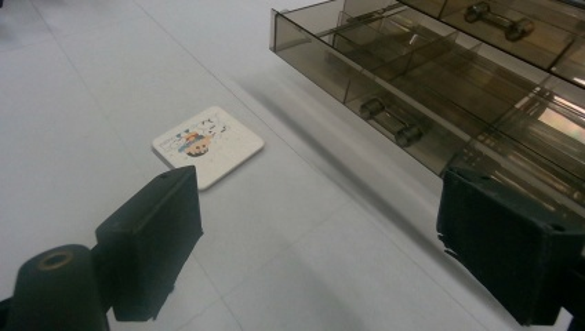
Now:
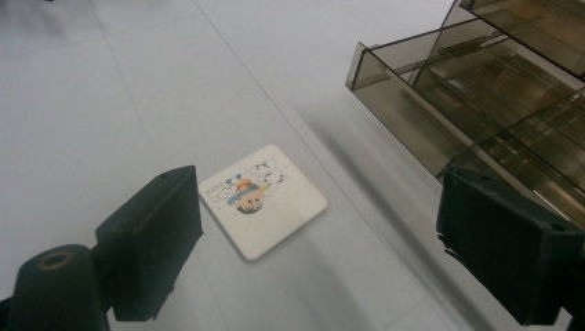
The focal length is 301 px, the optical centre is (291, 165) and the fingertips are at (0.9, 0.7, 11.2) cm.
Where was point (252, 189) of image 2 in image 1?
[199, 139]
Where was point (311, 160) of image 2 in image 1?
[249, 115]
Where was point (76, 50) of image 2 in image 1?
[29, 51]
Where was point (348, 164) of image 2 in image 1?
[281, 115]
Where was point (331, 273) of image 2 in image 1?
[271, 193]
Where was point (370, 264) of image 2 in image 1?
[302, 183]
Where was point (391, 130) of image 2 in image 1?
[318, 84]
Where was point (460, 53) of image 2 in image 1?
[367, 20]
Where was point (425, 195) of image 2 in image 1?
[347, 131]
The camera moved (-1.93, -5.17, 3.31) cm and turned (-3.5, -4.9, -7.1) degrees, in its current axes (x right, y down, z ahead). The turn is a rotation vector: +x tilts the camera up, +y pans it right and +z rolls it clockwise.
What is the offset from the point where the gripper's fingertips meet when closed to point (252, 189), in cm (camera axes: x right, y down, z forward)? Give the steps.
In image 1: (199, 139)
Lens distortion: small
With the camera's turn undone = (199, 139) rotated by (3.5, 4.9, 7.1) degrees = (231, 112)
Disparity in y = 112 - 189 = -77 px
Pixels from centre = 112 - 165 = -53 px
Depth = (focal length * move down - pixels from centre * move ahead) / disparity = (301 * (-5.17) - (-53) * 3.31) / (-77) = (-1556.17 - (-175.43)) / (-77) = -1380.74 / (-77) = 17.9 cm
Right of the camera = (x - centre x) * depth / focal length = (252 - 291) * 17.9 / 301 = -2.3 cm
Down from the camera = (y - centre y) * depth / focal length = (189 - 165) * 17.9 / 301 = 1.4 cm
From the fingertips = (right, down, depth) - fingertips = (-2.3, 1.4, 17.9) - (0.9, 0.7, 11.2) = (-3.2, 0.7, 6.7) cm
Between the fingers? no
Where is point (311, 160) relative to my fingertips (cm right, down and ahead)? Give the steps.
In image 1: (249, 115)
Lens distortion: small
With the camera's turn undone = (249, 115) rotated by (3.5, 4.9, 7.1) degrees = (282, 93)
Disparity in y = 93 - 160 = -67 px
Pixels from centre = 93 - 165 = -72 px
Depth = (focal length * move down - pixels from centre * move ahead) / disparity = (301 * (-5.17) - (-72) * 3.31) / (-67) = (-1556.17 - (-238.32)) / (-67) = -1317.85 / (-67) = 19.7 cm
Right of the camera = (x - centre x) * depth / focal length = (311 - 291) * 19.7 / 301 = 1.3 cm
Down from the camera = (y - centre y) * depth / focal length = (160 - 165) * 19.7 / 301 = -0.3 cm
From the fingertips = (right, down, depth) - fingertips = (1.3, -0.3, 19.7) - (0.9, 0.7, 11.2) = (0.4, -1.0, 8.5) cm
Between the fingers? no
